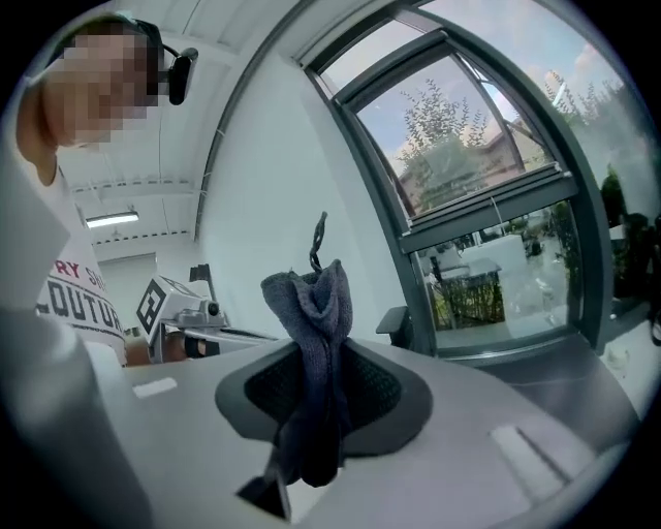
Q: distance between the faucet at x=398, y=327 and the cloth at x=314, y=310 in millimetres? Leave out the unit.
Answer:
198
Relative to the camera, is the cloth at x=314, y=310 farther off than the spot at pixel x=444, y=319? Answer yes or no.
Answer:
no
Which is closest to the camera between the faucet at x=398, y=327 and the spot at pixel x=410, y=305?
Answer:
faucet at x=398, y=327
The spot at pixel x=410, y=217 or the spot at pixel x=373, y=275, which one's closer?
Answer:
spot at pixel x=373, y=275
